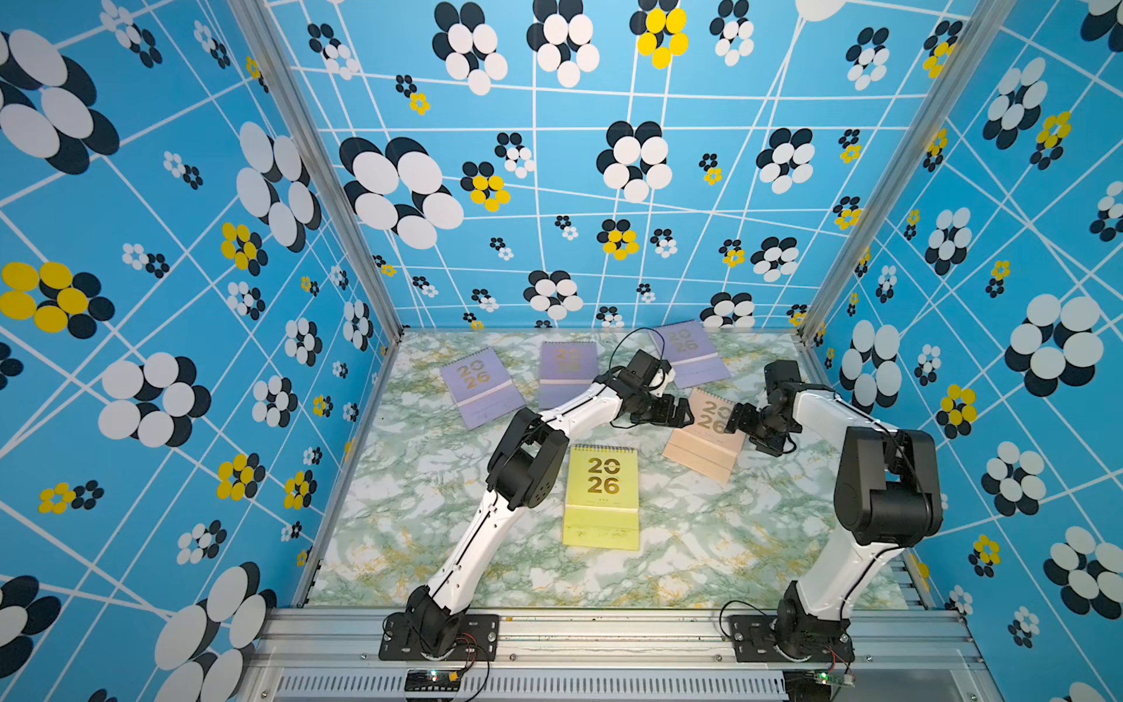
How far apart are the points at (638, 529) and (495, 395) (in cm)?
47.3
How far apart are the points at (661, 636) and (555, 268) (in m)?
0.85
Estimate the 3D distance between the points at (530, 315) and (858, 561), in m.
0.93
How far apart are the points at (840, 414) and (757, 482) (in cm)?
38.4
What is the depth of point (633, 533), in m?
0.86
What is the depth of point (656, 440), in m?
1.01
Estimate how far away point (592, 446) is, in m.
0.98
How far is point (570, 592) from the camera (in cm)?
80.3
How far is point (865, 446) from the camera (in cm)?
51.4
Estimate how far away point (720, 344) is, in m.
1.20
